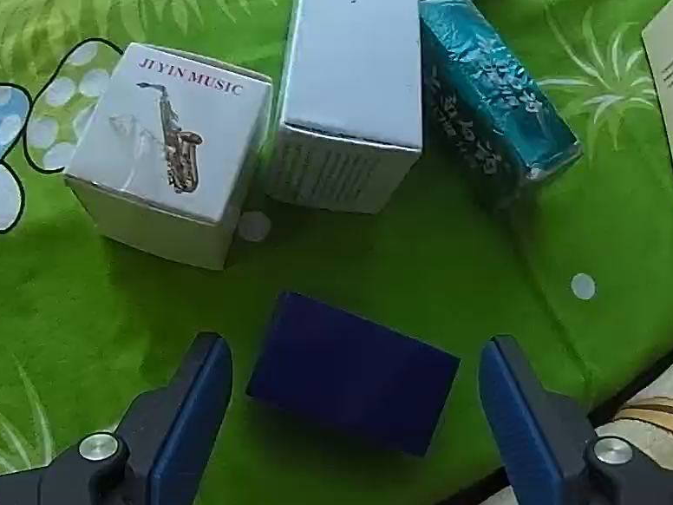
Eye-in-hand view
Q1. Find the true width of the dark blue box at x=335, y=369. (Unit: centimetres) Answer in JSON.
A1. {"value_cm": 3}

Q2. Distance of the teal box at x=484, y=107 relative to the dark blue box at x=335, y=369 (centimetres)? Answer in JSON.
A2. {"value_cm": 9}

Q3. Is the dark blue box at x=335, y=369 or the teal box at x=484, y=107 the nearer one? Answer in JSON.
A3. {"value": "dark blue box"}

